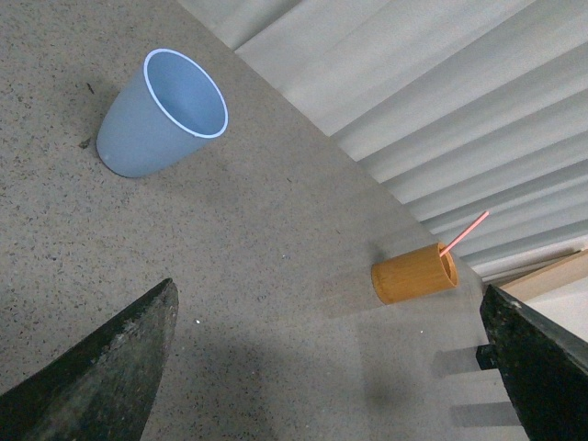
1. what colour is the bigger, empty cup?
light blue
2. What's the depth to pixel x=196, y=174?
approximately 412 mm
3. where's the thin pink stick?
it's sticking out of the orange-brown cup-shaped container.
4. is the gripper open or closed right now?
it's open
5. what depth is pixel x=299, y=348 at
approximately 438 mm
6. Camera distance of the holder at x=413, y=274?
approximately 607 mm
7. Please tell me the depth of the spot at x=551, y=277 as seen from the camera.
approximately 1074 mm
